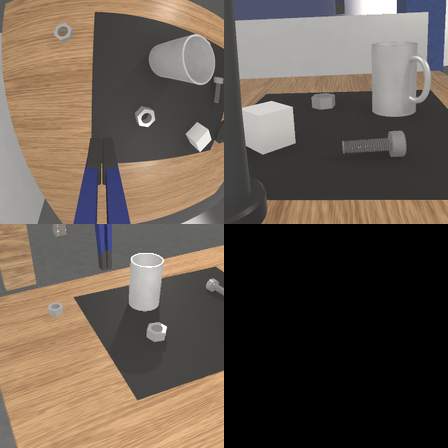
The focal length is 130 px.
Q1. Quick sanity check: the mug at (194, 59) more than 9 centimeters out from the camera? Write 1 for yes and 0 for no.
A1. 1

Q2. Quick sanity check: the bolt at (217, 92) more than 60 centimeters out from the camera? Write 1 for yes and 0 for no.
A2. 0

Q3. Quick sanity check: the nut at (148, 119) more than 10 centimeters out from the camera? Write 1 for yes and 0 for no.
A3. 1

